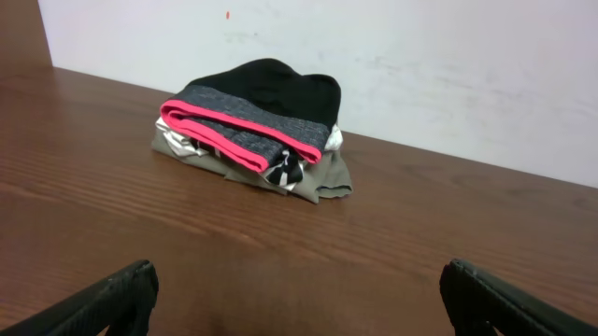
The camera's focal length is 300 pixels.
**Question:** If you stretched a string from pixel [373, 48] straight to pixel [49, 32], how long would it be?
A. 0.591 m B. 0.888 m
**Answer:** A. 0.591 m

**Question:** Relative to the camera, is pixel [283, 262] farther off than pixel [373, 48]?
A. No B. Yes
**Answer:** A. No

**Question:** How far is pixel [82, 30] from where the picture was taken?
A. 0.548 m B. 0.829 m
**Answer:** A. 0.548 m

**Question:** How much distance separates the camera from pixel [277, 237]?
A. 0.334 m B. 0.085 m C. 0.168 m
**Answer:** A. 0.334 m

